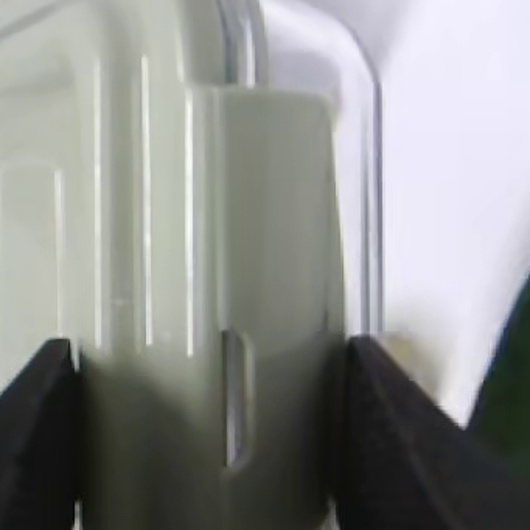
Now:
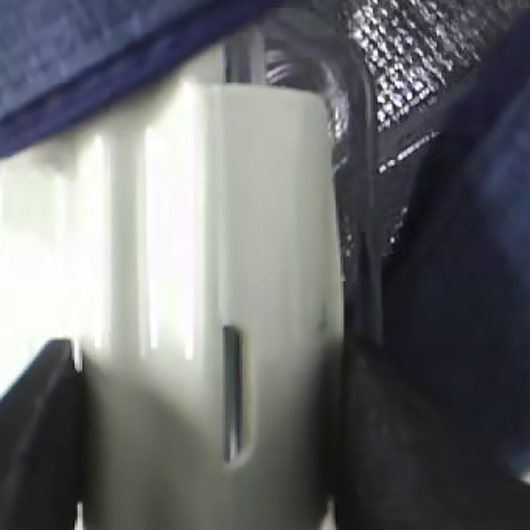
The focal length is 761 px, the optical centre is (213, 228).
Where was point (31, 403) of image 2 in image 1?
on the gripper
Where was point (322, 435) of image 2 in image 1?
on the gripper
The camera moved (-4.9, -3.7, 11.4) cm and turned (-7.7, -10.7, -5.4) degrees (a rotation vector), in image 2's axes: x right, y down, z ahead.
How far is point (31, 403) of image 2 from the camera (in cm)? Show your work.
Match in image 1: it moves with the camera, so can't triangulate
Depth ≈ 9.4 cm
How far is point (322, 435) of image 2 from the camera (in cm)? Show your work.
Match in image 1: it moves with the camera, so can't triangulate
Depth ≈ 10.5 cm
